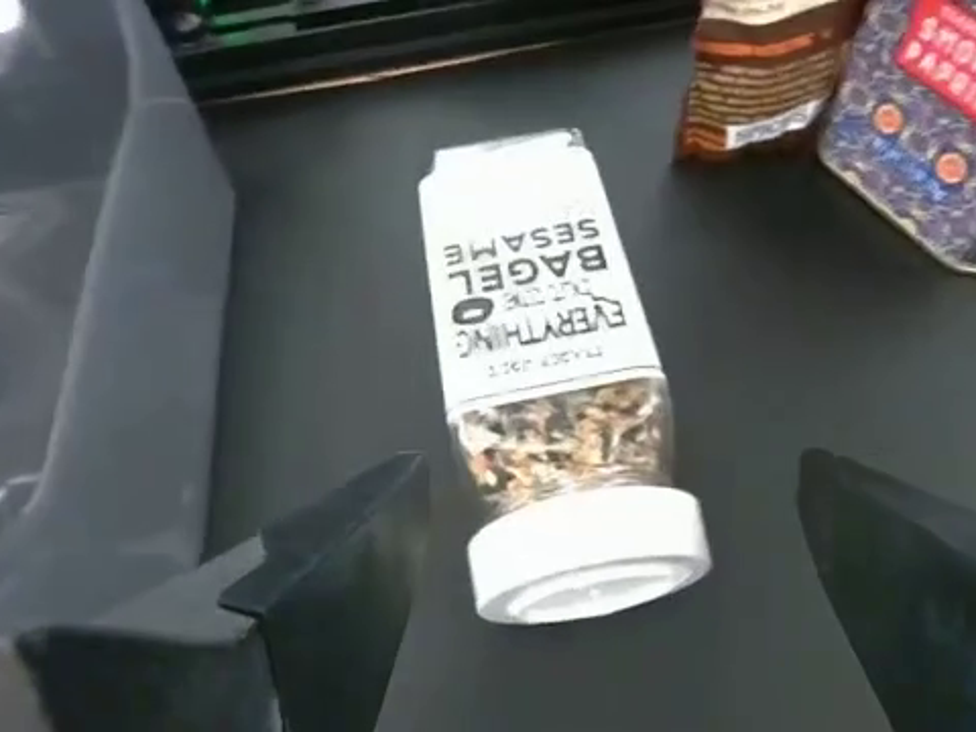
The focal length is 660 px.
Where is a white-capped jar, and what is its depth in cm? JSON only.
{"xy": [588, 545], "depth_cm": 10.8}
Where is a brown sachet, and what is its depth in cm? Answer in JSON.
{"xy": [769, 41], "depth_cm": 17.0}
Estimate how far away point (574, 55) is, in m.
0.231
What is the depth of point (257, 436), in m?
0.168
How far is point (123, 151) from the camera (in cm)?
14.2
